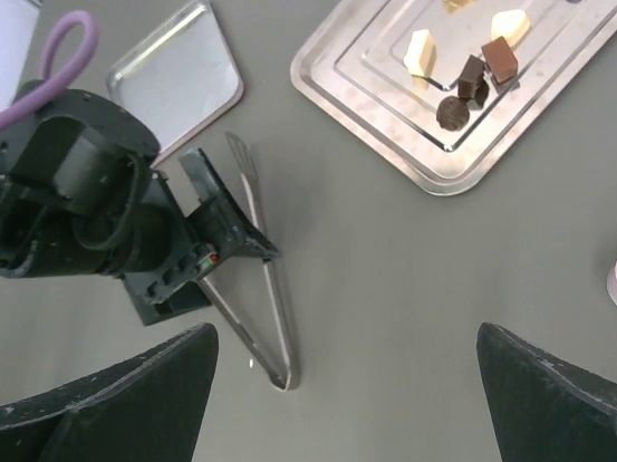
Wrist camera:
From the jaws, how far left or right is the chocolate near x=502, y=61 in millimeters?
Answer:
Roughly 131 millimeters to the right.
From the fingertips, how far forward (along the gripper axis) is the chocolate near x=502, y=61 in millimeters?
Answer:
The chocolate near x=502, y=61: 301 millimeters.
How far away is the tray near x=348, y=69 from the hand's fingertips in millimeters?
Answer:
Approximately 388 millimeters.
